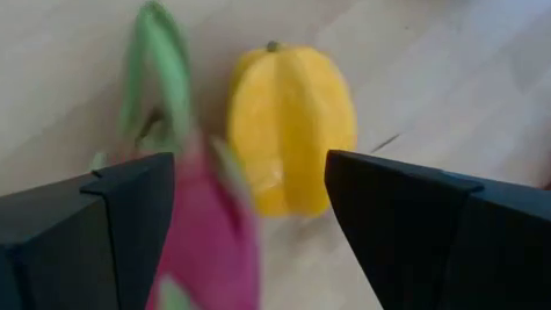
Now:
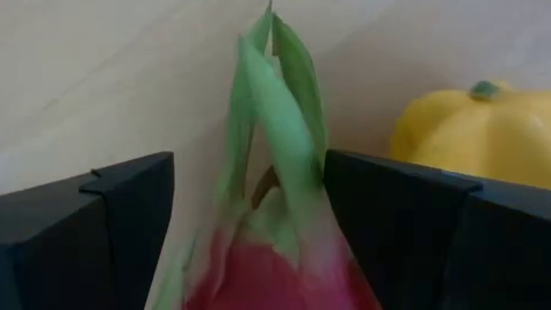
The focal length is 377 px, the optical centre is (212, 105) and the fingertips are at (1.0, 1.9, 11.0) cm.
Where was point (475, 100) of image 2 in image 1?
[268, 52]
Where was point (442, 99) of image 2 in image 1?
[253, 53]
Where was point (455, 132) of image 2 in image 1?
[258, 70]
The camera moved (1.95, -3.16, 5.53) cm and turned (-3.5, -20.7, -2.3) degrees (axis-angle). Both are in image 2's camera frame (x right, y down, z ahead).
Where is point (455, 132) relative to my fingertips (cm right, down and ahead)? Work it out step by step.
Same point in image 1: (258, 70)
Lens distortion: small
Corrected for the turn = (258, 70) rotated by (3.5, 20.7, 2.3) degrees = (413, 46)
Parallax in y = 46 − 132 = -86 px
Pixels from centre = 46 − 105 = -59 px
Depth = (focal length × move down − pixels from centre × move ahead) / parallax = (377 × (-3.16) − (-59) × 5.53) / (-86) = (-1191.32 − (-326.27)) / (-86) = -865.05 / (-86) = 10.1 cm
Right of the camera = (x − centre x) × depth / focal length = (455 − 212) × 10.1 / 377 = 6.5 cm
Down from the camera = (y − centre y) × depth / focal length = (132 − 105) × 10.1 / 377 = 0.7 cm
Offset = (right, down, depth) − fingertips = (6.5, 0.7, 10.1) − (1.0, 1.9, 11.0) = (5.5, -1.2, -0.9) cm
If I closed now, would that point be between the fingertips? no
